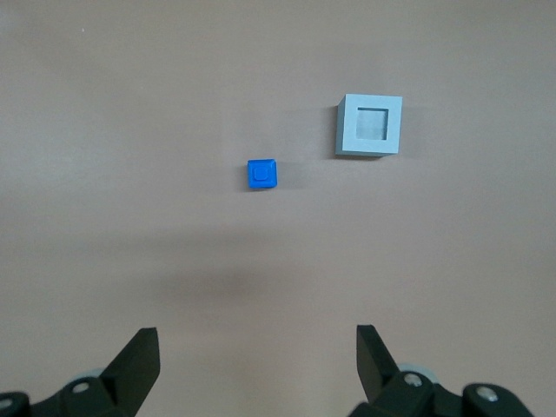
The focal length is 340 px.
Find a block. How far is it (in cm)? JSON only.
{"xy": [369, 119], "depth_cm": 54.5}
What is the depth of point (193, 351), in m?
0.649
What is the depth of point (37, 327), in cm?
64.6
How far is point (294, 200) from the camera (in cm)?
62.6
